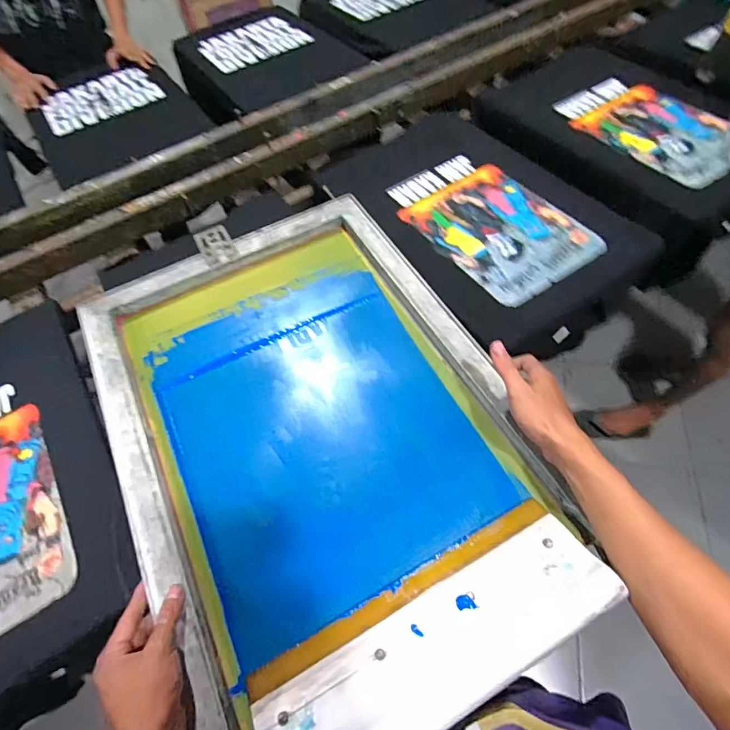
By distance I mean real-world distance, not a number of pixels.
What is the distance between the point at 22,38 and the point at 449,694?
1.85 m

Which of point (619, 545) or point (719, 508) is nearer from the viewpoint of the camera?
point (619, 545)

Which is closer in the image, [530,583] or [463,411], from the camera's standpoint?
[530,583]

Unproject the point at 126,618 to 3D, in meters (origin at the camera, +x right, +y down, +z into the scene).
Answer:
(-0.234, 0.249, 0.429)

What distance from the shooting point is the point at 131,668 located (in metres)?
0.38

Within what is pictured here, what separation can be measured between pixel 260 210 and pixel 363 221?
1.347ft

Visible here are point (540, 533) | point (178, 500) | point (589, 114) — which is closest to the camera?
point (540, 533)

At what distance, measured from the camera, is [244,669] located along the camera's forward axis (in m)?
0.43

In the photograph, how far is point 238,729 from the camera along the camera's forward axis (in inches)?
15.98

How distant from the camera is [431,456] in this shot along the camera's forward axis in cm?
54.2

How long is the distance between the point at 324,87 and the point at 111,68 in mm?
757

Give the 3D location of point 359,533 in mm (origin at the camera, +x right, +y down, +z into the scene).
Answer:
(-7, 194, 501)

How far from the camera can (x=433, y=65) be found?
3.813 feet

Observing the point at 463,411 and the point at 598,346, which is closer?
the point at 463,411

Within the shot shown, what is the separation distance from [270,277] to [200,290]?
4.36 inches

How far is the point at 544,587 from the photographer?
0.41 meters

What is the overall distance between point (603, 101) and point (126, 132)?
1.23 meters

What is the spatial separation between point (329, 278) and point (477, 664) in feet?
1.78

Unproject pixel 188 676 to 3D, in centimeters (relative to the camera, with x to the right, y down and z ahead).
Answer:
(-16.6, 29.2, 41.0)

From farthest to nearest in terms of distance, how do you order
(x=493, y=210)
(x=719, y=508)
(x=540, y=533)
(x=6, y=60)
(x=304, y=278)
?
1. (x=719, y=508)
2. (x=6, y=60)
3. (x=493, y=210)
4. (x=304, y=278)
5. (x=540, y=533)

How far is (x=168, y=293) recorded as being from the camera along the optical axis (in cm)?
68.7

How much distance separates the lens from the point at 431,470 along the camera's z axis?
53.4 cm

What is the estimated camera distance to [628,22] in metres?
1.26
